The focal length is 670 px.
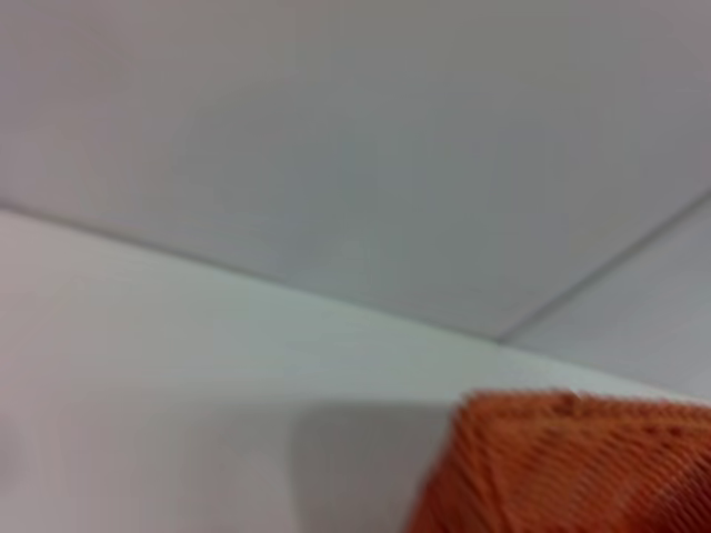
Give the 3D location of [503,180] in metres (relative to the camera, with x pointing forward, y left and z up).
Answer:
(0.328, -0.075, 0.043)

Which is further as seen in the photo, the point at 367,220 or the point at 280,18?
the point at 367,220

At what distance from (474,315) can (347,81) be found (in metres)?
0.213

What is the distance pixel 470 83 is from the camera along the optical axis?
0.277 meters

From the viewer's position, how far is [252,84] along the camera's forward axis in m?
0.264

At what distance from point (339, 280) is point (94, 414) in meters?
0.156

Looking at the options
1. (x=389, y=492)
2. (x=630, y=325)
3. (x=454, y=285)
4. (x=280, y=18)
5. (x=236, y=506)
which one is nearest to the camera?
(x=280, y=18)

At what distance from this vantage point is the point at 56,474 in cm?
24.7

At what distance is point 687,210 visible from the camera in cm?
36.6

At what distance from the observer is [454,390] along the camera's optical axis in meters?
0.416

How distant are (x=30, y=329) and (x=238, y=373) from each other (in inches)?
3.69

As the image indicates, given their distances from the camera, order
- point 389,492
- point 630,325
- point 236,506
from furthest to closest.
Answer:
point 630,325 > point 389,492 > point 236,506

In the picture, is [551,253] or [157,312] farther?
[551,253]

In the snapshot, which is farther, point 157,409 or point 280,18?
point 157,409

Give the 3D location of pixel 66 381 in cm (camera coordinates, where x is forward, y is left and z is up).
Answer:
(27.1, 11.2, -4.4)

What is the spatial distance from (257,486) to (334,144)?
0.152 meters

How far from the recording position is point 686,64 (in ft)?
0.923

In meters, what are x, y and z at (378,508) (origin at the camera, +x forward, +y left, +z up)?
(0.328, -0.014, -0.115)

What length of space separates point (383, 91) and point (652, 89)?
4.56 inches

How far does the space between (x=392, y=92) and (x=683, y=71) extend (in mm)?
122

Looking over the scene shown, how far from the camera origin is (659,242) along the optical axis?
38.9 cm

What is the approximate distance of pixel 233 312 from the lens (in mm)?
346

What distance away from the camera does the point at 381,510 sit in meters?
0.328
